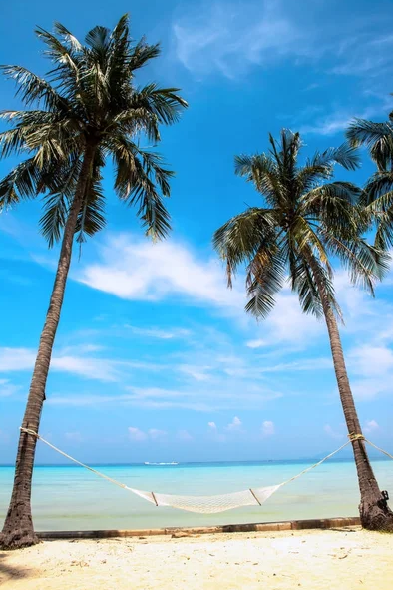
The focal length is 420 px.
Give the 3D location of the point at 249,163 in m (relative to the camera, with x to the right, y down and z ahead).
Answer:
(1.16, -2.87, 9.23)

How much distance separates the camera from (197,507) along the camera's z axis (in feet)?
20.1

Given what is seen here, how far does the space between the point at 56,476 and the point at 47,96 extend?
123 ft

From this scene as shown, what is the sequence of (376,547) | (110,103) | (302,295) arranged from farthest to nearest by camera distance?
(302,295)
(110,103)
(376,547)

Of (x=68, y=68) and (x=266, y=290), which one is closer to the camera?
(x=68, y=68)

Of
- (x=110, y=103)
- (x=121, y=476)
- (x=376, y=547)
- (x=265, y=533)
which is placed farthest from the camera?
(x=121, y=476)

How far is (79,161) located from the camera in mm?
8093

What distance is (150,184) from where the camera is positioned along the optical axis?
8221 mm

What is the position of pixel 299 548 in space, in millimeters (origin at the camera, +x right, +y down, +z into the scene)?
(1218, 2987, 4999)

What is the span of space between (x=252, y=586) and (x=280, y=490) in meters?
14.2

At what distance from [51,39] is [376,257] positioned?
707 cm

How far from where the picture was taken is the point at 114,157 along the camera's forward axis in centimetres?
813

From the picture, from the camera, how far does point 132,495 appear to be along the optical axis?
15.7 meters

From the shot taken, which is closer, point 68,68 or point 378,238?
point 68,68

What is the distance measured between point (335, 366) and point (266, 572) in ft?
12.9

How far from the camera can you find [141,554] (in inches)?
193

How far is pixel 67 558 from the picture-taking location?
4657mm

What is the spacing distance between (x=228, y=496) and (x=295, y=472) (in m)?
38.1

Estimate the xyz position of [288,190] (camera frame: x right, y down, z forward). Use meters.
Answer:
(1.92, -2.18, 8.81)

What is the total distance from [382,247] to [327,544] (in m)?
7.49

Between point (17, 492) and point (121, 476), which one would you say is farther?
point (121, 476)

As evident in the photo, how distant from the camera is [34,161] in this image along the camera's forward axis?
664 cm

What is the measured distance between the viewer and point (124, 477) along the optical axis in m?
34.4
